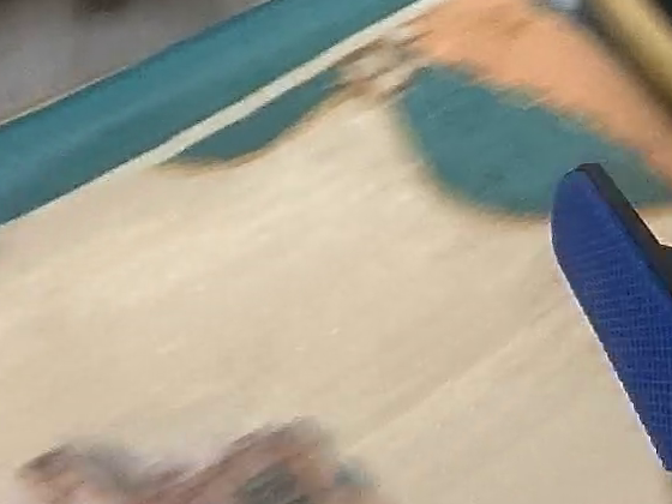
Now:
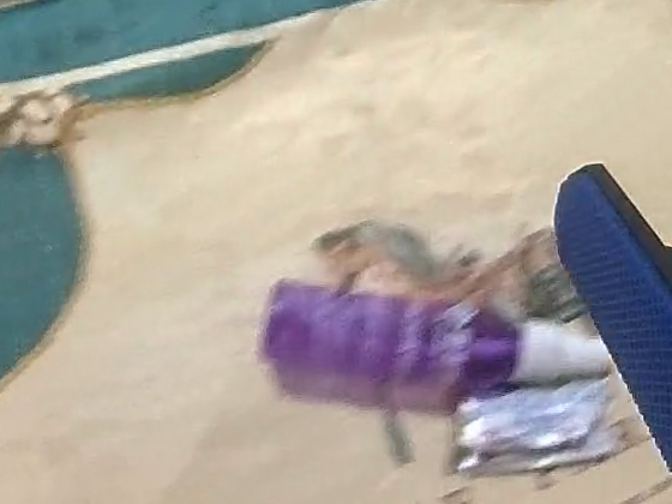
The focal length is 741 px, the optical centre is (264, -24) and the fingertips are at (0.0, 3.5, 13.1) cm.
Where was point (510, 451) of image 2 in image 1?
out of view
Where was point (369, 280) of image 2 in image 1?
out of view
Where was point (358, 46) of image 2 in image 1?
[40, 259]
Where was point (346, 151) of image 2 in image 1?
[36, 376]
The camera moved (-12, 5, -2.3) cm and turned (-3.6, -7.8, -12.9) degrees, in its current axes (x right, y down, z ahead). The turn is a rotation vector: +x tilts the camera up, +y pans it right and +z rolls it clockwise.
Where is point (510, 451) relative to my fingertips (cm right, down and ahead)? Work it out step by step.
In image 1: out of view, so can't triangulate
Depth: about 20.8 cm
Right of the camera: about 8.5 cm
Down from the camera: about 16.5 cm
From the fingertips = (right, down, depth) - fingertips = (8.5, 16.5, 20.8) - (0.0, 3.5, 13.1) = (8.5, 13.0, 7.7) cm
Would the fingertips close on that exact spot? no
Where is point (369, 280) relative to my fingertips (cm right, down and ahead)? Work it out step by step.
In image 1: out of view, so can't triangulate
Depth: about 26.5 cm
Right of the camera: about 4.0 cm
Down from the camera: about 11.6 cm
From the fingertips = (right, down, depth) - fingertips = (4.0, 11.6, 26.5) - (0.0, 3.5, 13.1) = (4.0, 8.1, 13.4) cm
Would the fingertips close on that exact spot? no
